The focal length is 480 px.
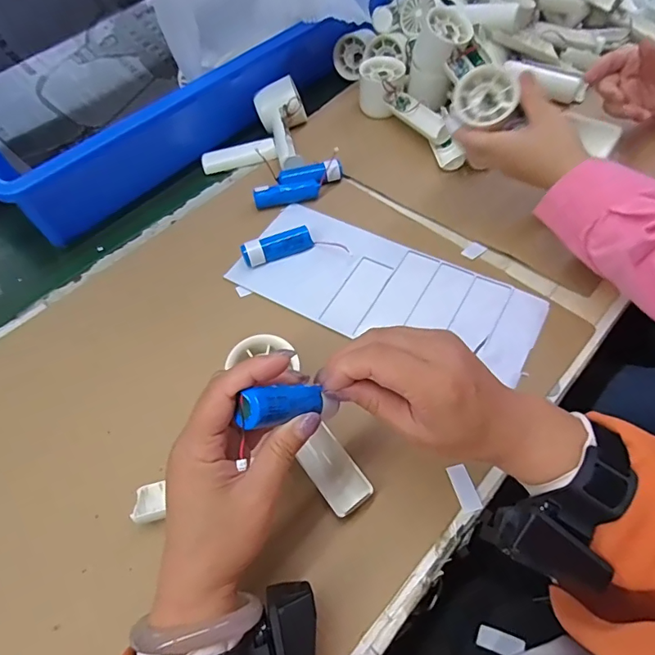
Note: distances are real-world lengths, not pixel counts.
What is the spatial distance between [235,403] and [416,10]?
0.596m

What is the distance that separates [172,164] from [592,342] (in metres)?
0.522

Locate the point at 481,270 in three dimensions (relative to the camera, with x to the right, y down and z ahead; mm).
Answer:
(155, -57, 477)

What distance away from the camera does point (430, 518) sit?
355mm

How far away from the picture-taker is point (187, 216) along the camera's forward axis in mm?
547

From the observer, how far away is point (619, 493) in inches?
11.21

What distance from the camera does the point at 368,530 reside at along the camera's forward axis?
35.1cm

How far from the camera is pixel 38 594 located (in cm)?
33.6

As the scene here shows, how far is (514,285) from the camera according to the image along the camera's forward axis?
0.465 metres

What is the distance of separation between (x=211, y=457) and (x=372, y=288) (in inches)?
10.45

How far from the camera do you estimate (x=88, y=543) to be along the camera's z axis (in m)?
0.355

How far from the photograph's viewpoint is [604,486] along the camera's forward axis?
0.930ft

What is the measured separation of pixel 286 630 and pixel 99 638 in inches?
5.77

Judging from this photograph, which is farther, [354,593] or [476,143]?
[476,143]

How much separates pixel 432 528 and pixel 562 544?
0.092 meters

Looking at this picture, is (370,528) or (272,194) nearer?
(370,528)

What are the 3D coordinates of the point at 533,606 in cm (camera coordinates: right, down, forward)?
(16.9, 22.8, 39.0)

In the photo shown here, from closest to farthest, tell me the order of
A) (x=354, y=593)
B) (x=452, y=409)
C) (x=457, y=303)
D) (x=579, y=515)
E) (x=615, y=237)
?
(x=452, y=409), (x=579, y=515), (x=354, y=593), (x=615, y=237), (x=457, y=303)

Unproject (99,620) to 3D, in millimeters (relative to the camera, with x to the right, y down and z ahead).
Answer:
(-158, 203, 330)

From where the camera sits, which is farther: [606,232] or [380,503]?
[606,232]

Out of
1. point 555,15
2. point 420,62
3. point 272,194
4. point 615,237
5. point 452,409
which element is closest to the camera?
point 452,409

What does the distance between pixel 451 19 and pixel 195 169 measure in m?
0.357

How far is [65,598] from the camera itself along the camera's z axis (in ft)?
1.098
